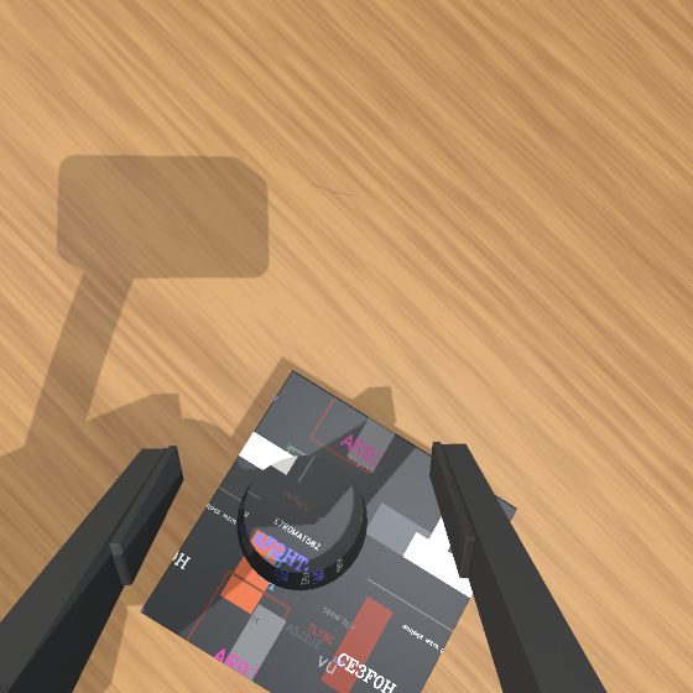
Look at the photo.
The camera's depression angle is 83 deg.
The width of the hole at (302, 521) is 0.043 meters.
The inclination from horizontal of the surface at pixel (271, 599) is 0 deg.
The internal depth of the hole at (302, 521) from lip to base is 0.013 meters.
